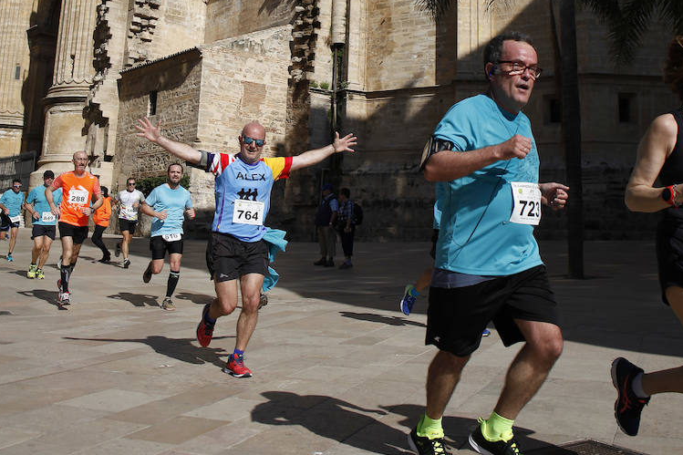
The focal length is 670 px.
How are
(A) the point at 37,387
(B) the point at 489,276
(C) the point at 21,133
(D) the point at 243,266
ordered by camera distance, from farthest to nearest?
(C) the point at 21,133, (D) the point at 243,266, (A) the point at 37,387, (B) the point at 489,276

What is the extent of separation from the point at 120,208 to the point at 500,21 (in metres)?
13.9

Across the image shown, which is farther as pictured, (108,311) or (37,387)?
(108,311)

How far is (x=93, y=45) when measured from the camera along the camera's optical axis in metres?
30.2

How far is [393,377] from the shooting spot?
465 cm

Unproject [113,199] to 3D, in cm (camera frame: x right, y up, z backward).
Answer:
(-915, 113, -2655)

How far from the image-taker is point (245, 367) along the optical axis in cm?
474

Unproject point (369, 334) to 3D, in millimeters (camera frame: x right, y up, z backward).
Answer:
(276, -1046, -6580)

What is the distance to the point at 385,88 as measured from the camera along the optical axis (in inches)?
916

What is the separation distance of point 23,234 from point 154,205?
17.2 m

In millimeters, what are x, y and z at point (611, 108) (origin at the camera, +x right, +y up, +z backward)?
(8208, 3610, -20506)

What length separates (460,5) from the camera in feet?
70.7

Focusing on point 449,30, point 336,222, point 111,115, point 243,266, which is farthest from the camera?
point 111,115

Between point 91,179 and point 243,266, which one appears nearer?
point 243,266

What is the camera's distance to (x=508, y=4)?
70.0ft

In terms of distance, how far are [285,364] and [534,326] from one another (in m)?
2.66

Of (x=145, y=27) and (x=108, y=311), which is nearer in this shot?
(x=108, y=311)

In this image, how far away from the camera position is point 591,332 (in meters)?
6.54

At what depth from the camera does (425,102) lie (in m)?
22.8

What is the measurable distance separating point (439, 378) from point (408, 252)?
46.9ft

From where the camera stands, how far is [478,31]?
2147cm

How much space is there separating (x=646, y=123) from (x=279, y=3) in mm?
14758

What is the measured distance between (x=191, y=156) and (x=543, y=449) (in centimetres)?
326
